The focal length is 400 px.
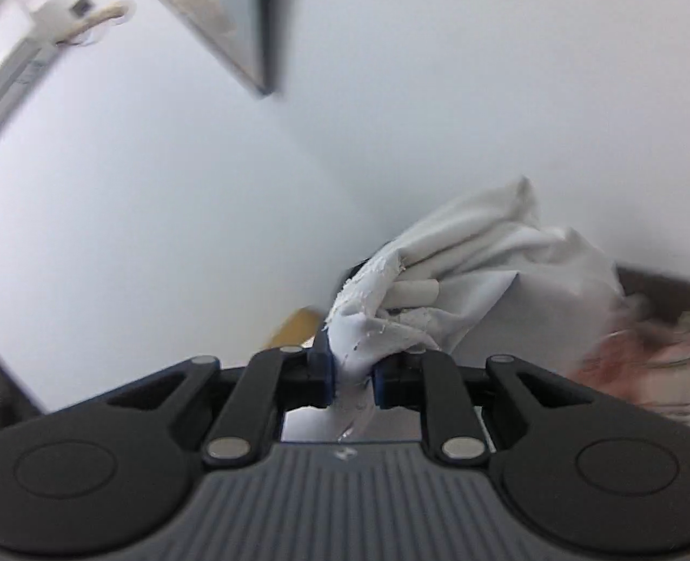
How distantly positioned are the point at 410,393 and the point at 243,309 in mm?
1331

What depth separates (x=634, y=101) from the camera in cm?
18.3

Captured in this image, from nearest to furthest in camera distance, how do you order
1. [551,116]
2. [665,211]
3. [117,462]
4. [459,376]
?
[117,462]
[459,376]
[665,211]
[551,116]

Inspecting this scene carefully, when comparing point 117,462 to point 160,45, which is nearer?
point 117,462

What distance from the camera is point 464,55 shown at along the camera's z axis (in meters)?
0.292

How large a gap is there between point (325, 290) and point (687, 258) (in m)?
1.219

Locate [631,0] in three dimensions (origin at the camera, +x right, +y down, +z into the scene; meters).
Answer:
(0.148, -0.137, 0.127)

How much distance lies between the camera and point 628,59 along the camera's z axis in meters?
0.162

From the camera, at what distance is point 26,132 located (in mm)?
1087

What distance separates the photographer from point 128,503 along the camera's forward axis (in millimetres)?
43

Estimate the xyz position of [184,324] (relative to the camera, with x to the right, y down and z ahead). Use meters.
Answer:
(-0.569, 0.164, 1.346)

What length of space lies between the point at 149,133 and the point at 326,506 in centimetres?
142.4

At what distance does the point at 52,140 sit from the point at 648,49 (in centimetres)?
162.4

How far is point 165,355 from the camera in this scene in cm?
135.6

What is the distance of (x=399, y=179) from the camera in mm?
756

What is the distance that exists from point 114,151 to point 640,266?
1457 mm

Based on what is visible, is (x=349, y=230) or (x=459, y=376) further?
(x=349, y=230)

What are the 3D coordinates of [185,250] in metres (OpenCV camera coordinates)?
(-0.546, -0.096, 1.299)

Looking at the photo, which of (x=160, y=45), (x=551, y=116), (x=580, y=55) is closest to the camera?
(x=580, y=55)

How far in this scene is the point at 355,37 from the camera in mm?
409

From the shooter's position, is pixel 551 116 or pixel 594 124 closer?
pixel 594 124

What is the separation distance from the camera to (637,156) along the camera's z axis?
21.7cm

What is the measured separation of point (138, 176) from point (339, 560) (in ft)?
4.684
